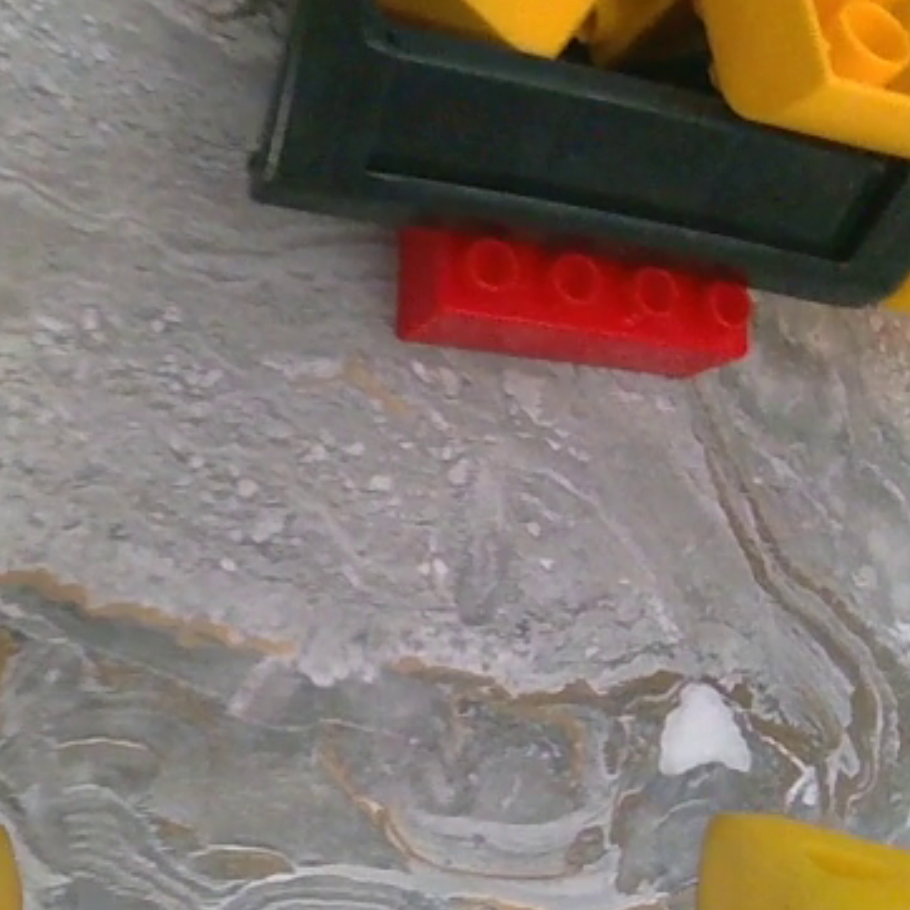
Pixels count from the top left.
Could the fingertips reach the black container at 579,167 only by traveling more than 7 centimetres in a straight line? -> Yes
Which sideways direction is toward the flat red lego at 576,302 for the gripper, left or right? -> Right
